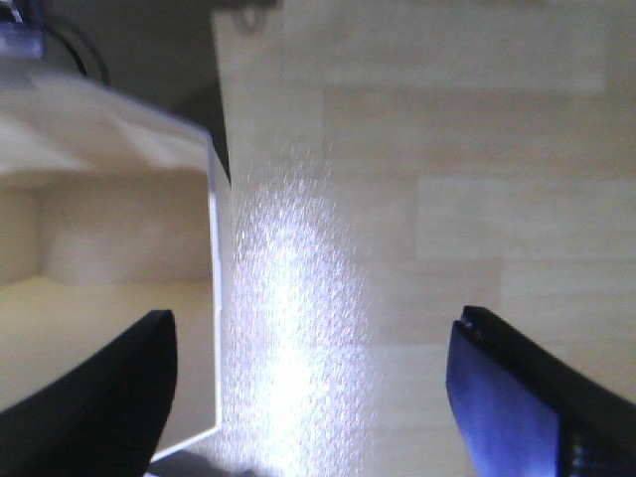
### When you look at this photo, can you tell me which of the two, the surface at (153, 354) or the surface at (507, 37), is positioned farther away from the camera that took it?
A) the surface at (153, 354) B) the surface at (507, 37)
B) the surface at (507, 37)

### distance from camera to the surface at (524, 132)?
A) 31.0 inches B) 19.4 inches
A) 31.0 inches

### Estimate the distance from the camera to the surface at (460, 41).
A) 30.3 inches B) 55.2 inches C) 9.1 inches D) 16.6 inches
A) 30.3 inches

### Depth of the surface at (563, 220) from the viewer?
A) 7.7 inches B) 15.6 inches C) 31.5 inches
C) 31.5 inches

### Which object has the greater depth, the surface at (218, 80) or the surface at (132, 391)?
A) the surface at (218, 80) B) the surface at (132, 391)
A) the surface at (218, 80)

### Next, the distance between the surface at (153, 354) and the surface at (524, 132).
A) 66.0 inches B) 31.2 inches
B) 31.2 inches

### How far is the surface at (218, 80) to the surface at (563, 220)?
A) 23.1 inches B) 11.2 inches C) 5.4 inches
A) 23.1 inches

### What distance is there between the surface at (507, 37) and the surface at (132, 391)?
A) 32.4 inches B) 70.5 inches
A) 32.4 inches

